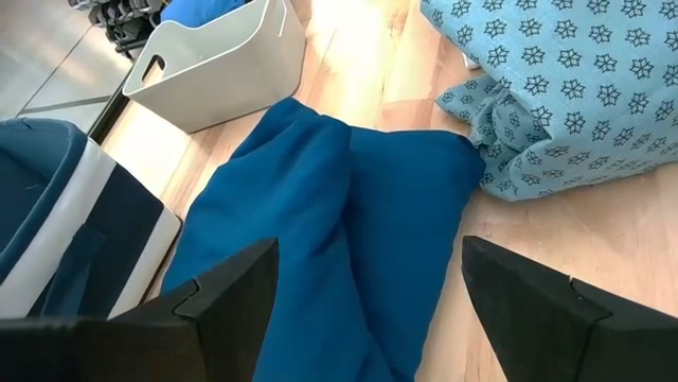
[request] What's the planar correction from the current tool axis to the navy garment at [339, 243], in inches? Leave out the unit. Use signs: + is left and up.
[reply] [0.5, -1.2]
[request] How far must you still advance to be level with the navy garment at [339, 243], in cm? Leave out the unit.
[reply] 6.4
